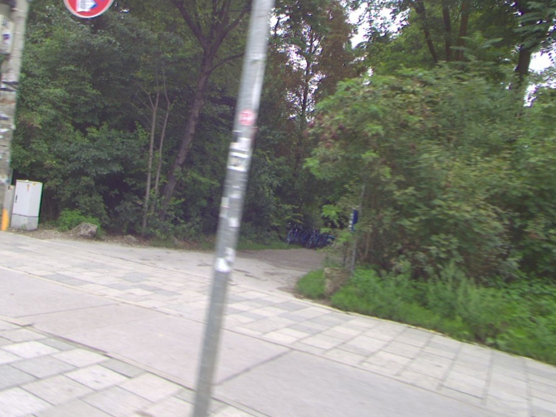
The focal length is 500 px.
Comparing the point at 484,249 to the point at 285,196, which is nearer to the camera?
the point at 484,249

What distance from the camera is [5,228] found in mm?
3665

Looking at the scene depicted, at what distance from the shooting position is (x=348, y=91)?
9.00 metres

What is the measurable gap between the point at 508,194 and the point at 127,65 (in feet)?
33.7

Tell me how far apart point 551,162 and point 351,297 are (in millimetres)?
3824

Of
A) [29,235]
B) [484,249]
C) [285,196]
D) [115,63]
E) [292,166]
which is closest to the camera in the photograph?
[484,249]

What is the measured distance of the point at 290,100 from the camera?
102 feet

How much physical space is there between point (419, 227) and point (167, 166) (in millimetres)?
11441

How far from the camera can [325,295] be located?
8585 mm

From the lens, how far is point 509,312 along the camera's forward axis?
7.63 m

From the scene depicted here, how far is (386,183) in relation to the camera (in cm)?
910

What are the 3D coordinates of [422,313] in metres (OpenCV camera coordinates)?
(2.08, 1.47, 7.62)

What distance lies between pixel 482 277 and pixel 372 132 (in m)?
3.16

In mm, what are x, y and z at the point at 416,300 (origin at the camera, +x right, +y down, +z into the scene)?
(2113, 1367, 8070)

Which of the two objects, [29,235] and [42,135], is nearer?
[29,235]

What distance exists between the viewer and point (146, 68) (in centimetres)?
1370

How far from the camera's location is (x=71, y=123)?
42.2 ft

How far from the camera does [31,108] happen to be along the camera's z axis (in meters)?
12.3

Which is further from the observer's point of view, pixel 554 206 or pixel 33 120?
pixel 33 120

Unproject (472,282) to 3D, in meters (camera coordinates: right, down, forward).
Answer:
(2.79, 1.03, 7.69)

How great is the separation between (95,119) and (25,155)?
2.22 meters

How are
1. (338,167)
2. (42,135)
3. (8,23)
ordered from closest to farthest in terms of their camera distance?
(8,23) → (338,167) → (42,135)

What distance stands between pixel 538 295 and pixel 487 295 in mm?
918
